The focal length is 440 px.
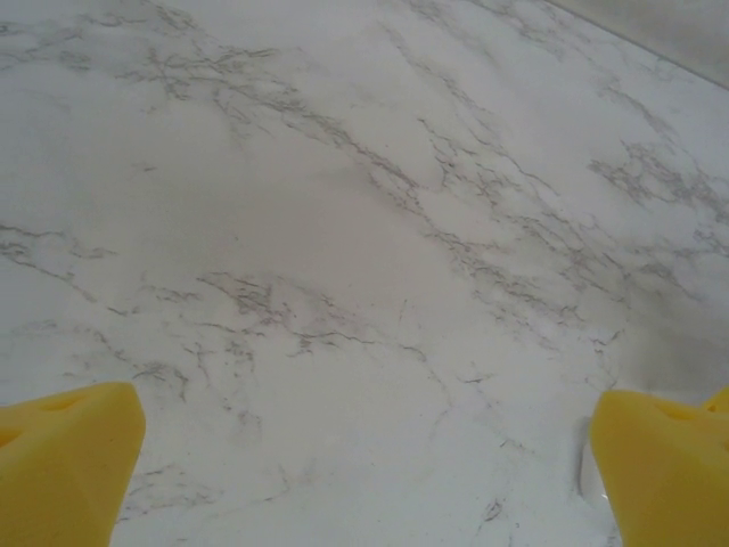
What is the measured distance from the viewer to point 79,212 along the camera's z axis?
219mm

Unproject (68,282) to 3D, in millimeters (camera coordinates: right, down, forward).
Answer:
(-139, 4, 208)

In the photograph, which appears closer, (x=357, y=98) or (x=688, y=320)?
(x=357, y=98)

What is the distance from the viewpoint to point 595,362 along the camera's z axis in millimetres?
301

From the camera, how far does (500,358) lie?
277mm

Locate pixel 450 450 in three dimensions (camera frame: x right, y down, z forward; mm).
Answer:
(49, 100, 248)

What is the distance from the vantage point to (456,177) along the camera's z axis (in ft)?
1.011

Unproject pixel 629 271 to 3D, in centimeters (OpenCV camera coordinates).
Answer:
(20.6, -0.1, 33.9)

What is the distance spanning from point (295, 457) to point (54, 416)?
6.23 inches

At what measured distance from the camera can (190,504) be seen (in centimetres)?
19.9

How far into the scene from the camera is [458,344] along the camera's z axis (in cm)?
27.0

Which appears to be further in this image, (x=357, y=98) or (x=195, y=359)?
(x=357, y=98)

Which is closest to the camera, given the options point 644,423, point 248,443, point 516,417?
point 644,423

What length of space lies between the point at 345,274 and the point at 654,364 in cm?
24.0

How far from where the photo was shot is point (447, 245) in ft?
0.947

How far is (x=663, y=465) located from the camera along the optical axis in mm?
77

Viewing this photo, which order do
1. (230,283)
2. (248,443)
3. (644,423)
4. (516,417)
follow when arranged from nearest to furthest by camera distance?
1. (644,423)
2. (248,443)
3. (230,283)
4. (516,417)

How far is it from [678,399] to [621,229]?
0.433ft

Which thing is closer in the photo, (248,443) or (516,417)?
(248,443)

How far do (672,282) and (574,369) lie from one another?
13.6 cm

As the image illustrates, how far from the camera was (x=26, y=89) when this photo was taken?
0.748ft

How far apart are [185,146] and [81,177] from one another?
0.054 metres
